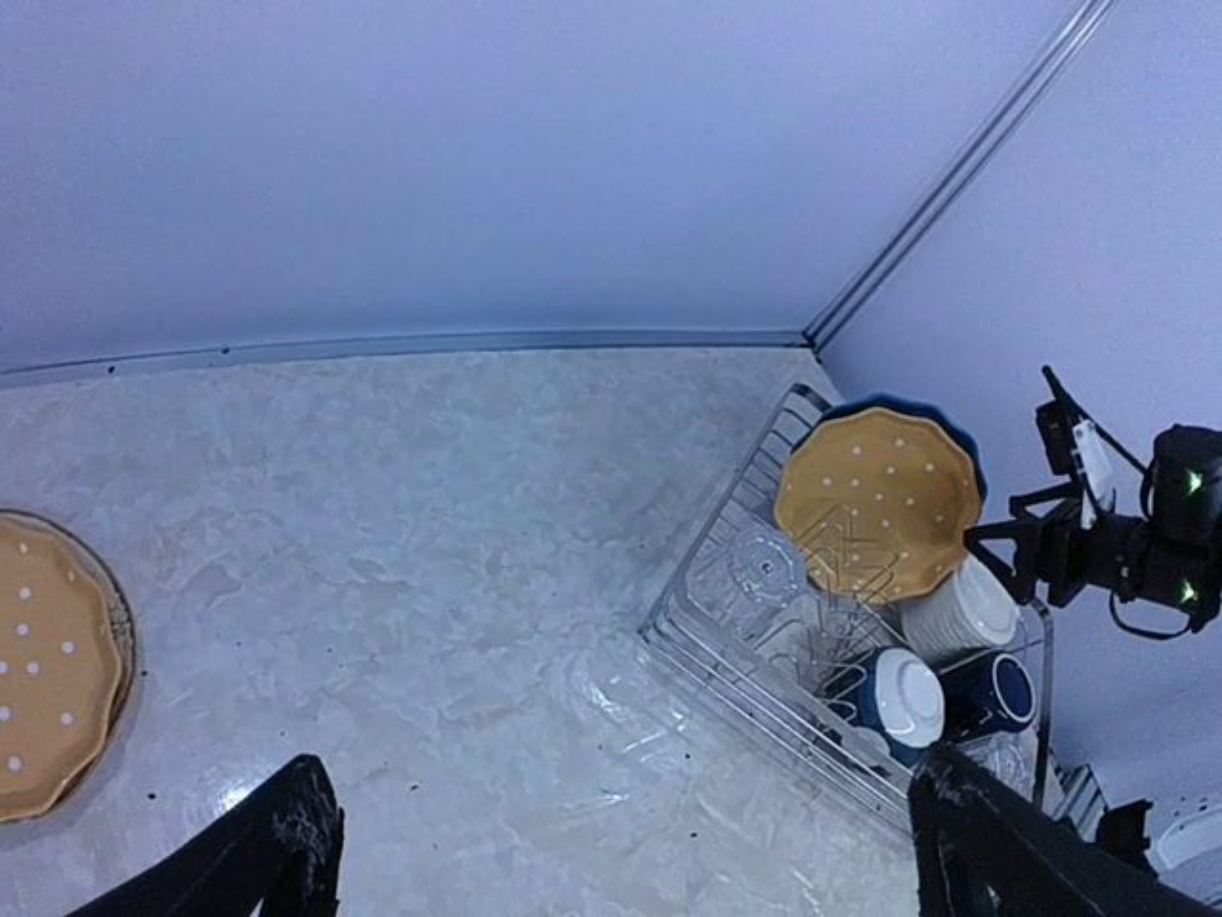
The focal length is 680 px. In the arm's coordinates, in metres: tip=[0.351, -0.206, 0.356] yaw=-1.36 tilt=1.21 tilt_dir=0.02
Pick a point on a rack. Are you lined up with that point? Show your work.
Rack: pixel (783, 679)
Going straight down, the gripper lands at: (367, 888)
Offset right in the image ≈ 0.254 m
Offset up in the image ≈ 0.153 m
Image right, in the arm's axes = (cos(yaw), sin(yaw)) = (cos(-1.36), sin(-1.36)) = (0.209, -0.978)
Image up, in the arm's axes = (-sin(yaw), cos(yaw)) = (0.978, 0.209)
Move = offset right × image right + offset up × image up = 0.254 × (0.209, -0.978) + 0.153 × (0.978, 0.209) = (0.203, -0.216) m
New position = tip + move = (0.351, -0.206) + (0.203, -0.216) = (0.554, -0.422) m
Length of the move = √(0.203² + (-0.216)²) = 0.296 m
Lined up (within 0.02 m)? 0.296 ≥ 0.02, so no
